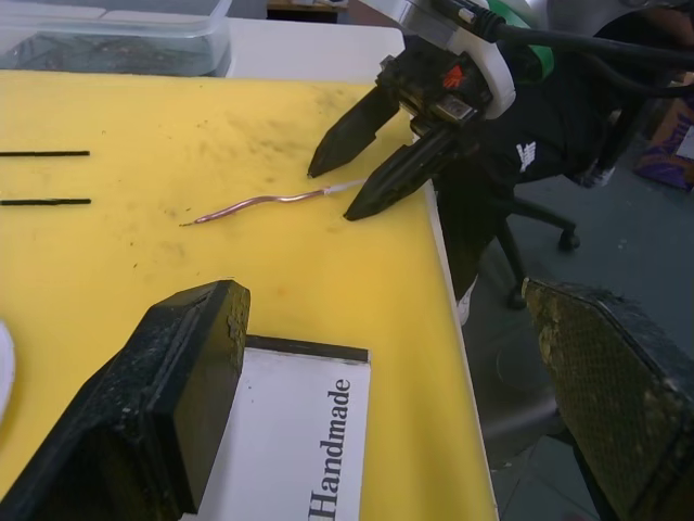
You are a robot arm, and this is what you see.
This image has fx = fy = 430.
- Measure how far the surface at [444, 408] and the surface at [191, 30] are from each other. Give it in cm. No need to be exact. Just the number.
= 36
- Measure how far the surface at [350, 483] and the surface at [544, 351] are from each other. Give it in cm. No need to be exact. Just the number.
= 8
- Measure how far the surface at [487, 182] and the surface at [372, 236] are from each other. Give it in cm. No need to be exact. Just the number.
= 69
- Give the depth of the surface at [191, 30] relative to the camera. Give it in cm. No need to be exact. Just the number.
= 36
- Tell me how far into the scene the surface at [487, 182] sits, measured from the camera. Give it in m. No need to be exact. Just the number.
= 0.85
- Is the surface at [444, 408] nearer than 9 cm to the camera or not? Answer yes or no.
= No
